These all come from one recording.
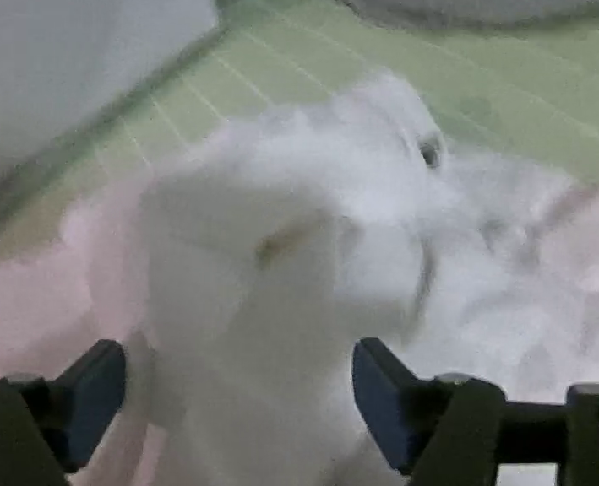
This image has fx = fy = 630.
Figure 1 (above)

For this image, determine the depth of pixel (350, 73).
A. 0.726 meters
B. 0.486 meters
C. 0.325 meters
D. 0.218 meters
B.
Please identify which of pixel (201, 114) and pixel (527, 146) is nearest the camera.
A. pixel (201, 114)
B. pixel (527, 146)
B.
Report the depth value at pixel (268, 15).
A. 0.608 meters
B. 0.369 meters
A.
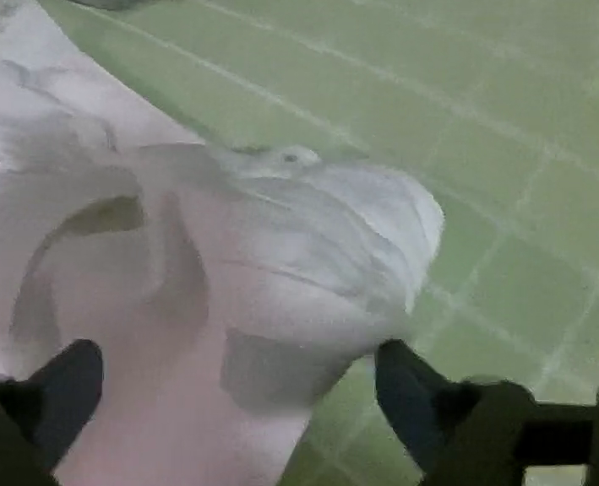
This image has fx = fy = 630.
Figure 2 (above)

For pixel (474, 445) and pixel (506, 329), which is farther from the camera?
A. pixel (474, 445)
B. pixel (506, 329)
B.
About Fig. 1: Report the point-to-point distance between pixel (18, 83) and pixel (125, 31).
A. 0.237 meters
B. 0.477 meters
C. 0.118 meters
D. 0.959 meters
C.
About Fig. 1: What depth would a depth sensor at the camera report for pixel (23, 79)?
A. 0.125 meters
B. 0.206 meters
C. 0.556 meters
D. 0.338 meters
C.
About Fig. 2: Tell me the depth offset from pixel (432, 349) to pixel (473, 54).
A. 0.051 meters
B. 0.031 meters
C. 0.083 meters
A.
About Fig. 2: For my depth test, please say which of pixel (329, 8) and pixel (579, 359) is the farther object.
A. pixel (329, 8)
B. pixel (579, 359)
A.
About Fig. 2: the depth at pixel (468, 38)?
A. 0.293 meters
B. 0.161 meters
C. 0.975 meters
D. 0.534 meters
A.
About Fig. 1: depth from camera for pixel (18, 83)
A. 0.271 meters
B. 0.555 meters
B.
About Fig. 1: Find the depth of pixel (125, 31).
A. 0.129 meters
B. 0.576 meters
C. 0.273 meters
B.
